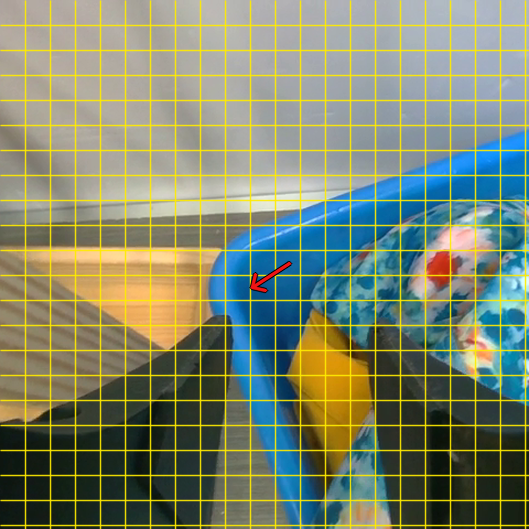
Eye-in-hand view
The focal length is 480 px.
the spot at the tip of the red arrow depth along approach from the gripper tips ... 5 inches
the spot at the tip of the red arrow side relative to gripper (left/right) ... left
